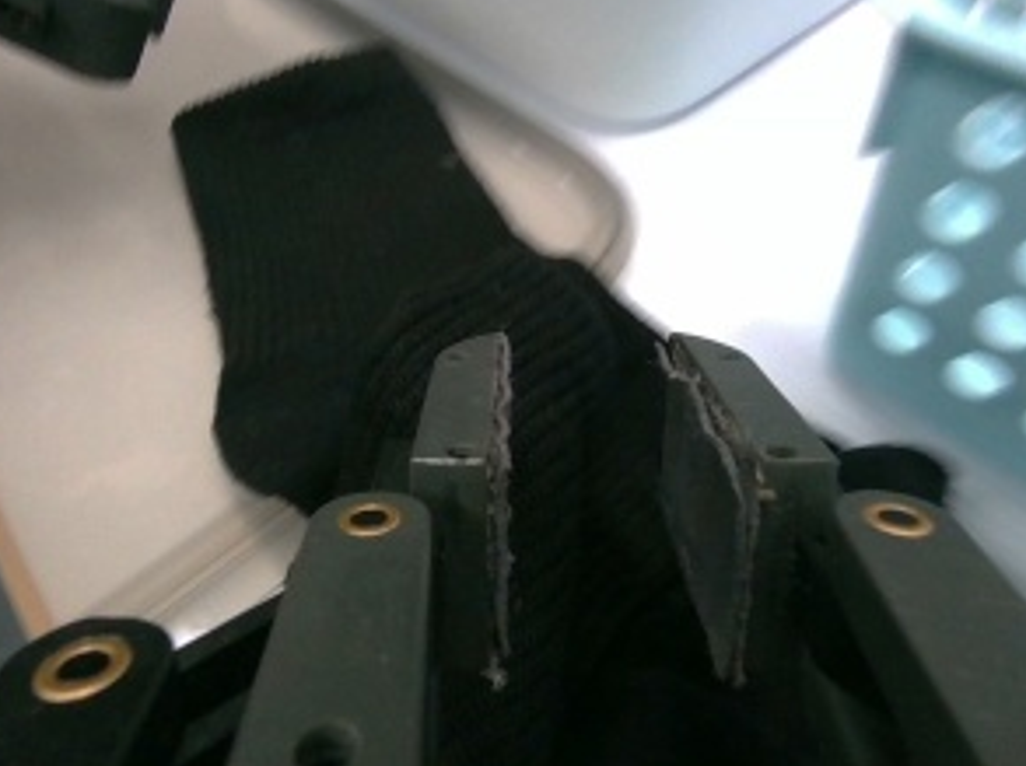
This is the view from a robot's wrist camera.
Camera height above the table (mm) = 139
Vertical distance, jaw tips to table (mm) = 44
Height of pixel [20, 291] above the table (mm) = 0
